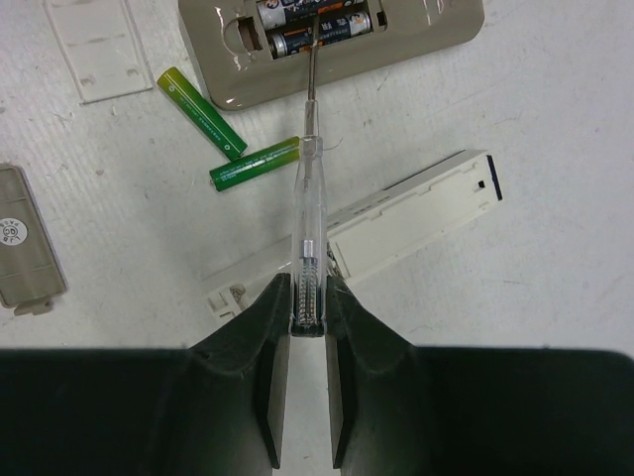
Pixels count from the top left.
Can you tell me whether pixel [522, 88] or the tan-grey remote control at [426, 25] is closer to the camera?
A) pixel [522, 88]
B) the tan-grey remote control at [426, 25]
B)
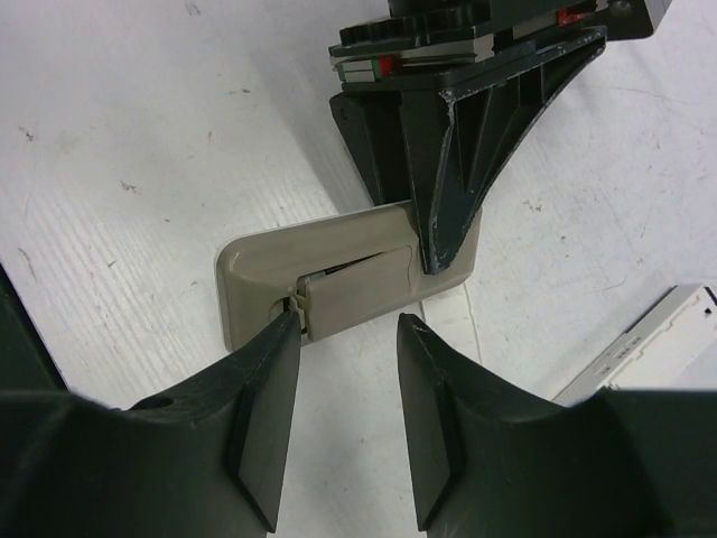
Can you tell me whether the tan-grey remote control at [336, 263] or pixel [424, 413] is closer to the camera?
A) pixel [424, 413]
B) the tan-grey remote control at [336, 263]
A)
